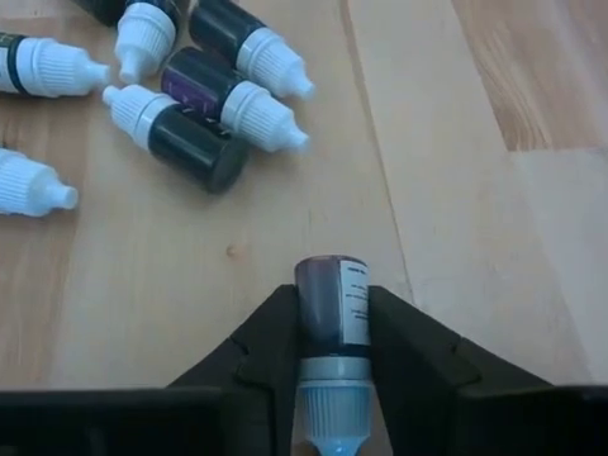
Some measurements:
Longest visible extent of the small dark food coloring bottle at (165,126)?
[A] 29 centimetres
[B] 5 centimetres
[C] 9 centimetres
[D] 16 centimetres
Answer:
[B] 5 centimetres
Depth of the white cap at (269,62) from the viewer?
[A] 13 centimetres
[B] 28 centimetres
Answer:
[A] 13 centimetres
